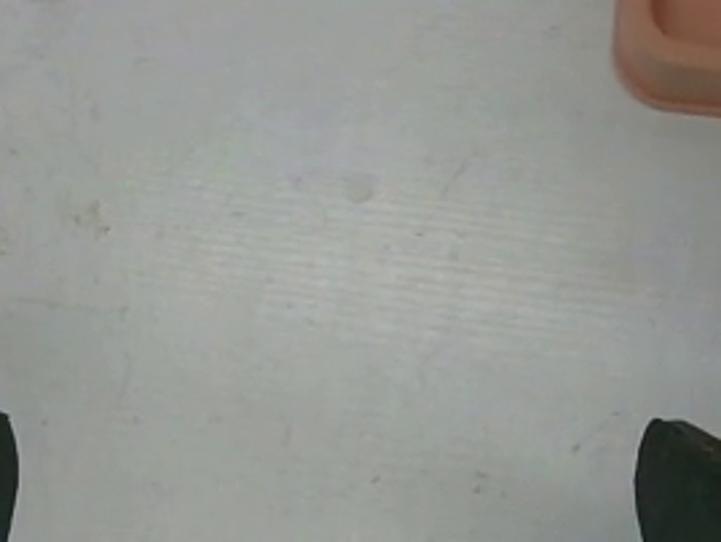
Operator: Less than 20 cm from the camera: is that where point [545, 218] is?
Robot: no
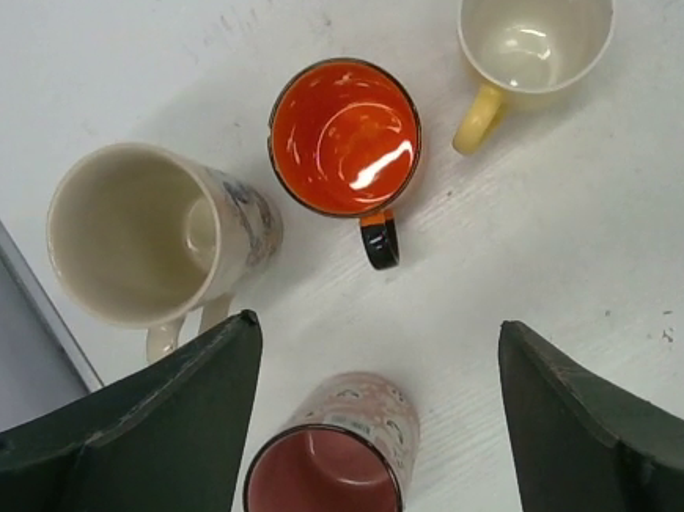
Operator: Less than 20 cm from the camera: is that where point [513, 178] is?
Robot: no
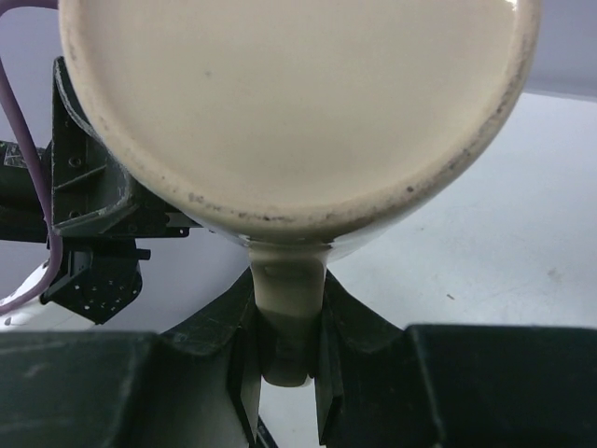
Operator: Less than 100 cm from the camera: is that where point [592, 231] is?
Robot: yes
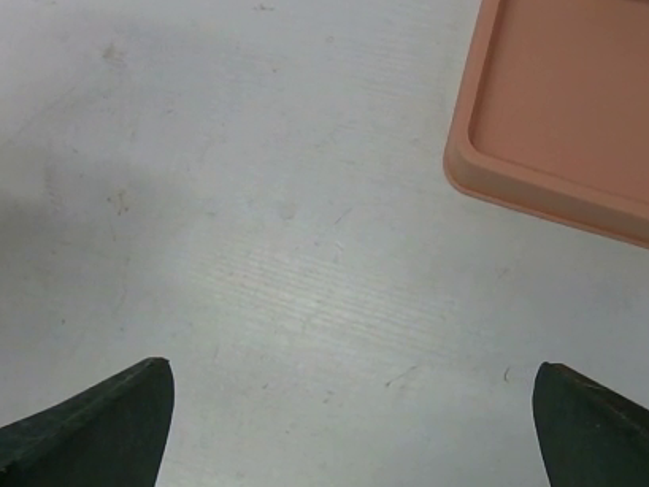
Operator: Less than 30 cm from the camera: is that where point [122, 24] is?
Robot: no
